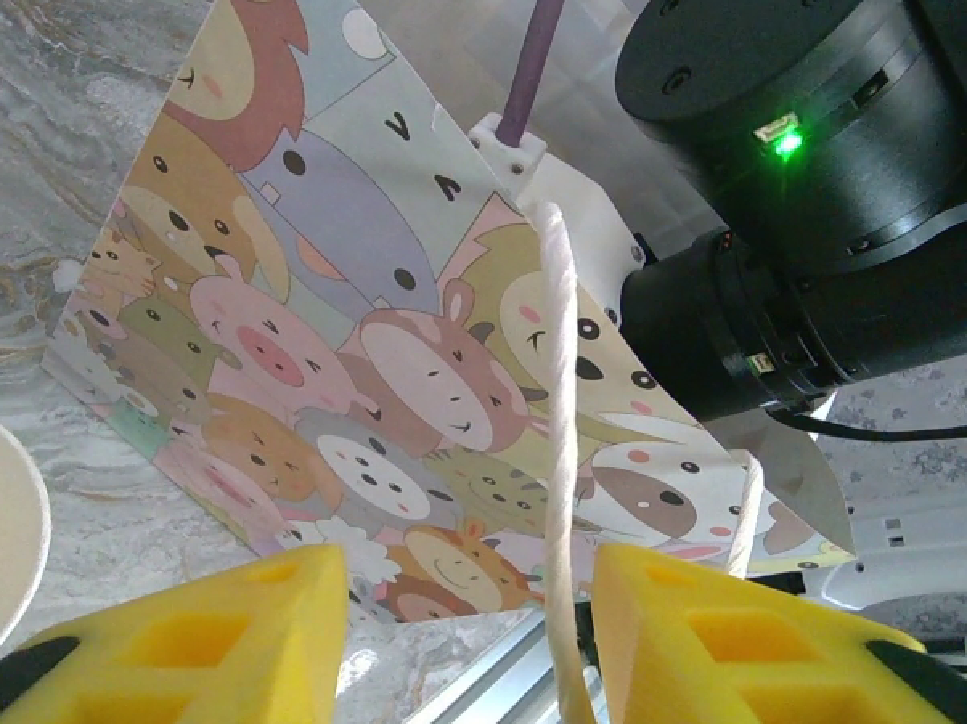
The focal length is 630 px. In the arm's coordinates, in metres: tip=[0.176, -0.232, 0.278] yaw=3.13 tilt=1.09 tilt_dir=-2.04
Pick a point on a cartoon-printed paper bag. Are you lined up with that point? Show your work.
Cartoon-printed paper bag: pixel (304, 320)
Where the gripper would land, going straight down: (84, 633)
Gap right in the picture ≈ 0.002 m
Gap up in the picture ≈ 0.077 m
Picture right, in the arm's axes = (cos(yaw), sin(yaw)) = (cos(3.13), sin(3.13)) = (-1.000, 0.012)
Picture up, in the arm's axes = (-sin(yaw), cos(yaw)) = (-0.012, -1.000)
Move = gap right × picture right + gap up × picture up = 0.002 × (-1.000, 0.012) + 0.077 × (-0.012, -1.000) = (-0.003, -0.077) m
New position = tip + move = (0.176, -0.232) + (-0.003, -0.077) = (0.173, -0.309) m
Length of the move = √((-0.003)² + (-0.077)²) = 0.077 m
Lined up (within 0.02 m)? 0.077 ≥ 0.02, so no
